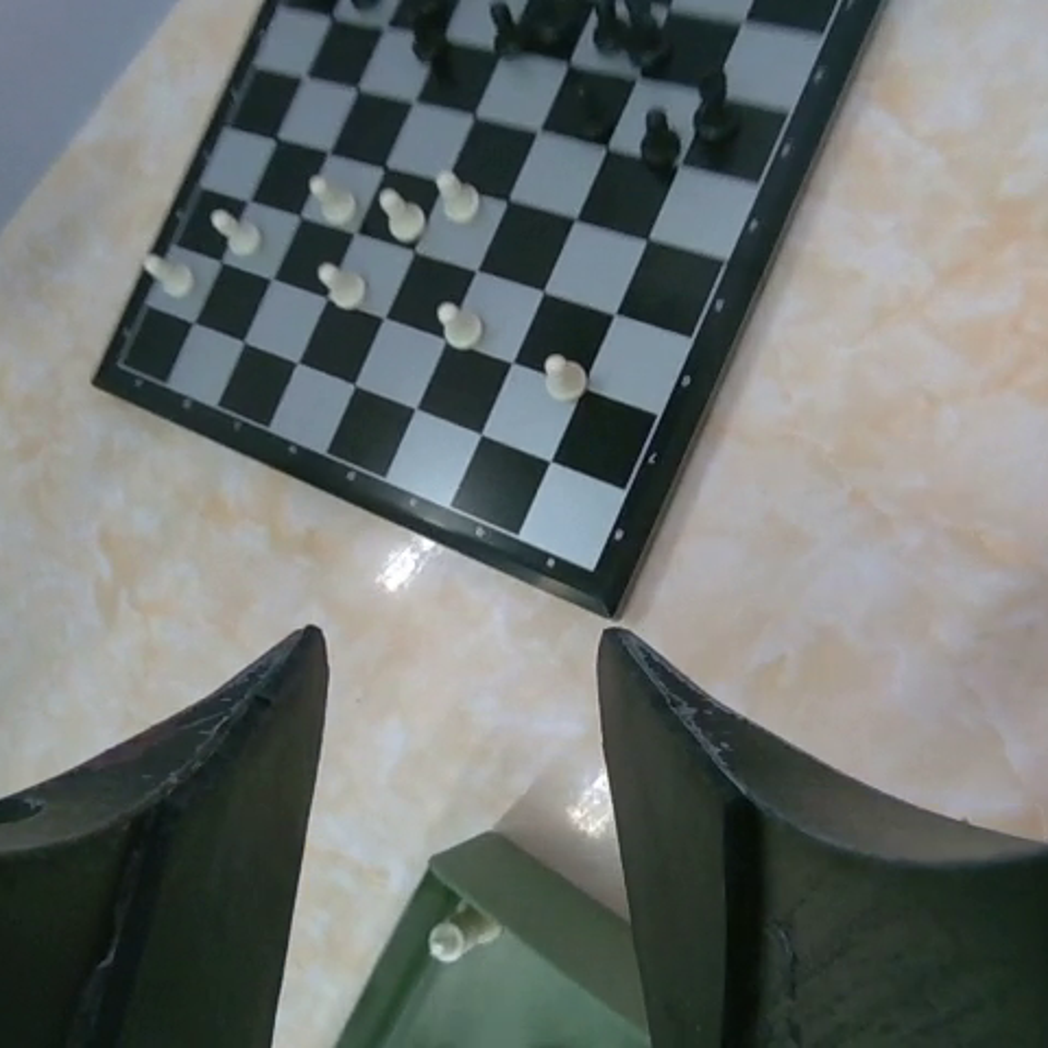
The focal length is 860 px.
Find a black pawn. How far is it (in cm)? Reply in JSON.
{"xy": [662, 147], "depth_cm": 33.4}
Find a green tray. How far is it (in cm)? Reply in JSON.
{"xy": [584, 950], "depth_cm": 27.7}
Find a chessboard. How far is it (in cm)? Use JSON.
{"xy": [612, 263], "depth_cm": 33.9}
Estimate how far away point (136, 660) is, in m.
0.40
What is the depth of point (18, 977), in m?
0.05
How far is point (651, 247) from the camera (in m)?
0.34
